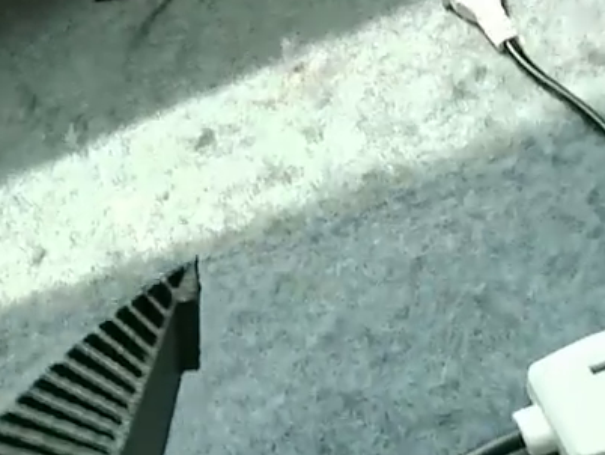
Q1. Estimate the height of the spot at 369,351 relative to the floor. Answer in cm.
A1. 0.0 cm

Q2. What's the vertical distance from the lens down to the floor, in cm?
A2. 21.8 cm

